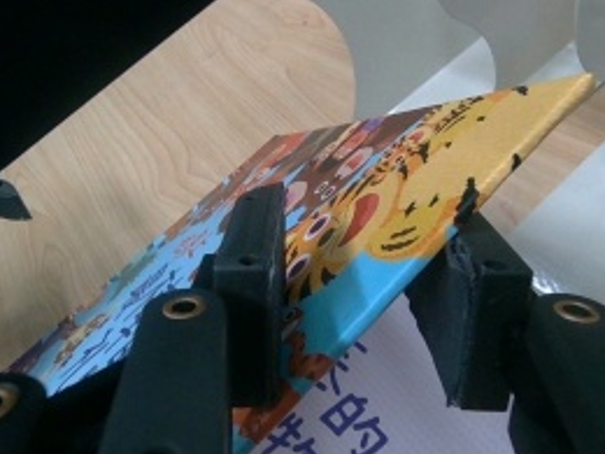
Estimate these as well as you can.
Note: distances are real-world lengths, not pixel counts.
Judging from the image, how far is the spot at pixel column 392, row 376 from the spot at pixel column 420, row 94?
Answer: approx. 0.180 m
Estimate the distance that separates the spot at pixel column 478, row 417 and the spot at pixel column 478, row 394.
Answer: approx. 0.131 m
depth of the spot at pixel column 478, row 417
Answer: approx. 0.196 m
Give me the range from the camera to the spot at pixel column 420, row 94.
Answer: approx. 0.315 m
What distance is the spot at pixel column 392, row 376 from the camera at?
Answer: approx. 0.217 m
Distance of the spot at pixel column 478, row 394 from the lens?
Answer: approx. 0.080 m
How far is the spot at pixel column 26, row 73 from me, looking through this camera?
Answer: approx. 0.895 m
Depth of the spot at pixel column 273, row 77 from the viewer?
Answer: approx. 0.391 m
